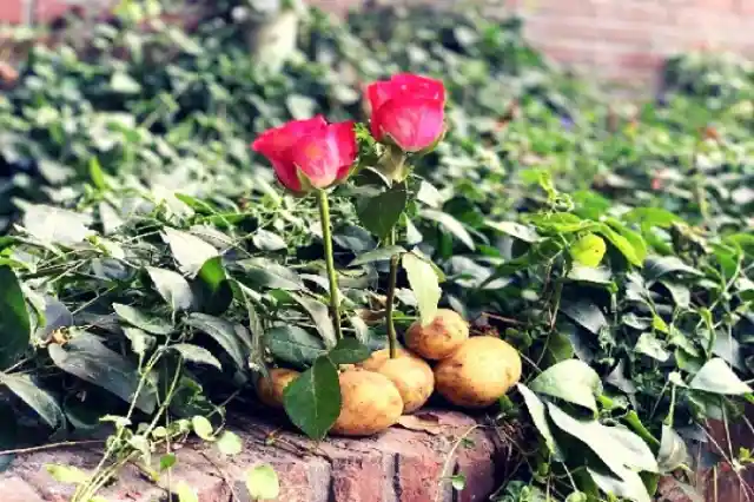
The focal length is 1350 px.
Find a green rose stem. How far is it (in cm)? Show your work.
Position in the image: (397, 174)
Endpoints: (392, 358), (395, 149)
Apparent span = sqrt((395 - 392)^2 + (358 - 149)^2) = 209 px
Actual span: about 14.4 cm
Distance = focal length * actual span / apparent span = 1350 * 14.4 / 209 = 93.0 cm
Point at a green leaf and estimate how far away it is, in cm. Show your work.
Position in the image: (607, 442)
Endpoints: (548, 410), (657, 469)
Apparent span = sqrt((657 - 548)^2 + (469 - 410)^2) = 124 px
Actual span: about 8.8 cm
Distance = focal length * actual span / apparent span = 1350 * 8.8 / 124 = 95.8 cm
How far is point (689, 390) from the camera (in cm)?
102.7
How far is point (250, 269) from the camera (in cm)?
96.2
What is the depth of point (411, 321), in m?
1.006
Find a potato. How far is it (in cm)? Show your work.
Position in the image: (478, 372)
Endpoints: (437, 390), (518, 355)
Apparent span = sqrt((518 - 437)^2 + (390 - 355)^2) = 88 px
Actual span: about 6.4 cm
Distance = focal length * actual span / apparent span = 1350 * 6.4 / 88 = 98.2 cm
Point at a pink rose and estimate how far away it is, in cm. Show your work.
Position in the image: (309, 152)
Endpoints: (255, 151), (356, 152)
Apparent span = sqrt((356 - 255)^2 + (152 - 151)^2) = 101 px
Actual span: about 6.6 cm
Distance = focal length * actual span / apparent span = 1350 * 6.6 / 101 = 88.2 cm
